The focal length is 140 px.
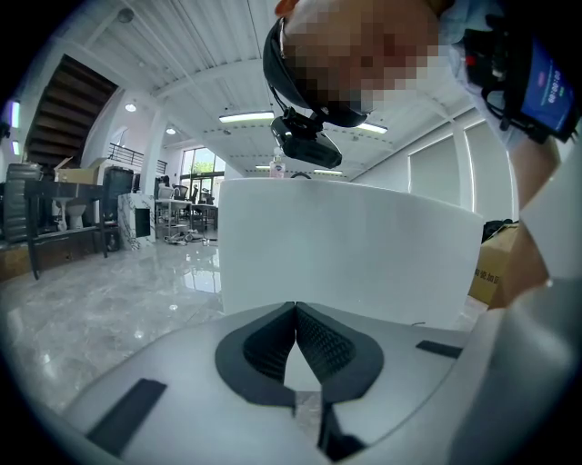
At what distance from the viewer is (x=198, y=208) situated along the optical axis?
3.57m

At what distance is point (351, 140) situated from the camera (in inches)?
113.75

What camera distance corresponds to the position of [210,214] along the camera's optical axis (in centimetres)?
425.7

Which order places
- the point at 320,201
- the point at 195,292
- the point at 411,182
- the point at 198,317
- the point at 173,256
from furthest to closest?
the point at 411,182 > the point at 173,256 > the point at 195,292 > the point at 198,317 > the point at 320,201

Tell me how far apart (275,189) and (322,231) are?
10.2 centimetres

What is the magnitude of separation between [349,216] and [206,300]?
990 millimetres

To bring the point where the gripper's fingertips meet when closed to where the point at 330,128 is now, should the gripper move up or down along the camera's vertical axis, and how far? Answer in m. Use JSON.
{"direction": "up", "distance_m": 2.835}

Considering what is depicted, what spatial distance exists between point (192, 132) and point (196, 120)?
0.40 meters

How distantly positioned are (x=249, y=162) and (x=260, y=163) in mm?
423

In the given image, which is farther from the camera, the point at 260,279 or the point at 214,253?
the point at 214,253

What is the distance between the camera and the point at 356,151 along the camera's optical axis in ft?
12.75

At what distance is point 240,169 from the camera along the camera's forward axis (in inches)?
183.83

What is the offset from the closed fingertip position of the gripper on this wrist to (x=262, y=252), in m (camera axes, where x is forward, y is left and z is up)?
(0.122, 0.062, 0.022)

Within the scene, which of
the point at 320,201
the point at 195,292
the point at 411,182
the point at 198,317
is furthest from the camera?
the point at 411,182

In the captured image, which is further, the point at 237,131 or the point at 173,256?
the point at 237,131

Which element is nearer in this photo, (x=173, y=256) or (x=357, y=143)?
(x=173, y=256)

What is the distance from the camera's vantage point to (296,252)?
0.23 metres

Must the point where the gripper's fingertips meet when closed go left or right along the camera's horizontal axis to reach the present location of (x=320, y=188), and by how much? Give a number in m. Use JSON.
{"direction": "right", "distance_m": 0.035}

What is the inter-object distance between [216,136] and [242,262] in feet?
15.27

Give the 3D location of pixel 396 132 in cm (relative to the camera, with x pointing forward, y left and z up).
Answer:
(255.9, -262.7, 262.1)

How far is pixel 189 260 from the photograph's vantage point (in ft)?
4.54

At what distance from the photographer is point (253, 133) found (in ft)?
10.42

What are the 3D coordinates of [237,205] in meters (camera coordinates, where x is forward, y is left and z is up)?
(0.224, 0.096, 0.048)

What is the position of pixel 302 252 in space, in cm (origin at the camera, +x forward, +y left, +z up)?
(22.7, -1.4, -3.2)

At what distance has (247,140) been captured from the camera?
367.1 centimetres

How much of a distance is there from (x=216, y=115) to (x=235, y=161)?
2.18m

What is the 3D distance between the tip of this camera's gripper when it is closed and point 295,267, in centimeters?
12.3
